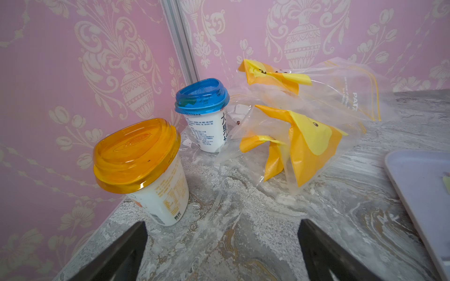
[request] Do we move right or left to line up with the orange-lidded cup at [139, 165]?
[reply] Left, judging by the image.
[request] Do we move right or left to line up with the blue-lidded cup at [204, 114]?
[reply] Left, judging by the image.
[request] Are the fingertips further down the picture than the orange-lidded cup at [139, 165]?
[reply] Yes.
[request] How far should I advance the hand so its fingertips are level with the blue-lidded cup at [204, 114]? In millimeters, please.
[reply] About 176 mm.
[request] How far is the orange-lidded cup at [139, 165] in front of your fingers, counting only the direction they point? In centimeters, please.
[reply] 5.7 cm.
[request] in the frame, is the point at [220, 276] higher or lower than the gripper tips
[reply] In the frame, the point at [220, 276] appears lower than the gripper tips.
